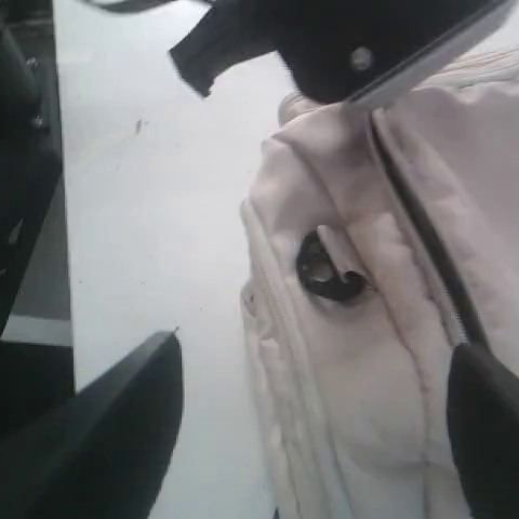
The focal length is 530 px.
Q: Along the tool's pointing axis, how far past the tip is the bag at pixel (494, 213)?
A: About 20.8 centimetres, forward only.
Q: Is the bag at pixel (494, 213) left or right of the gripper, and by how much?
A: Approximately 11.0 centimetres to the right.
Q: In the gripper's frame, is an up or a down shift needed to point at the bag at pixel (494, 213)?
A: Move the gripper down.
